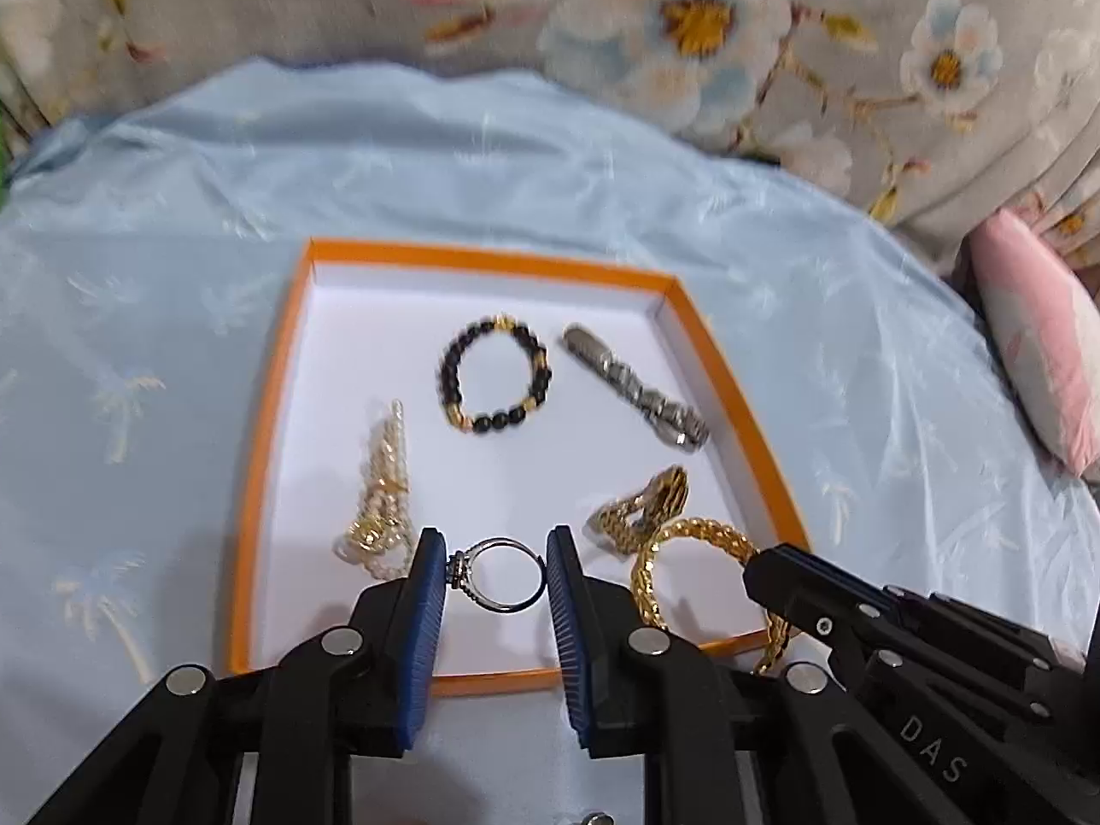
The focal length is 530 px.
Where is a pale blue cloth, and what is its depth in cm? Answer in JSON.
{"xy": [109, 379], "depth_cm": 19.7}
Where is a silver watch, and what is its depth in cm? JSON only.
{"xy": [634, 383], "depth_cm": 25.6}
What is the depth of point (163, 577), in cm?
15.2
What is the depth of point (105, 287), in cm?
22.7
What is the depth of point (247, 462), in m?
0.192
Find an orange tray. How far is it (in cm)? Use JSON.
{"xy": [290, 399], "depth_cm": 21.1}
